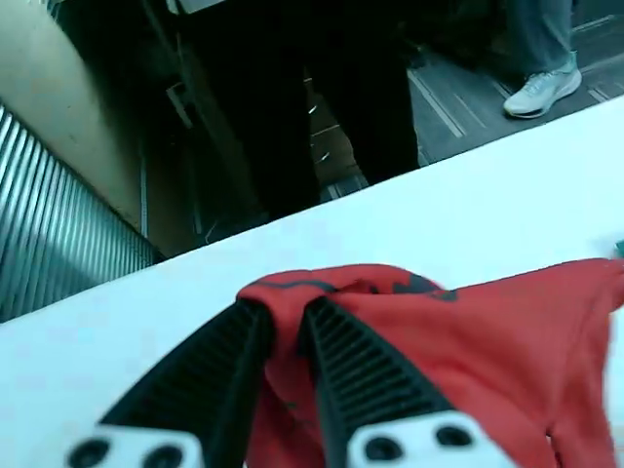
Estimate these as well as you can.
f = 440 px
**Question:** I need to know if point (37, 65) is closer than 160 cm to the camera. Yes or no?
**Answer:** Yes.

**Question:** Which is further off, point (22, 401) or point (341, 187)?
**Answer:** Point (341, 187), it's more distant.

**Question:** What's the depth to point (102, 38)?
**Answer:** Estimated at 173.3 cm.

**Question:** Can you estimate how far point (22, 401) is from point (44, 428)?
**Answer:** Around 4.9 cm, point to point.

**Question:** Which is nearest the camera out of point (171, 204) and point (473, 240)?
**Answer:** Point (473, 240) is nearer.

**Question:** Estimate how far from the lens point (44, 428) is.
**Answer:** The depth is 44.1 cm.

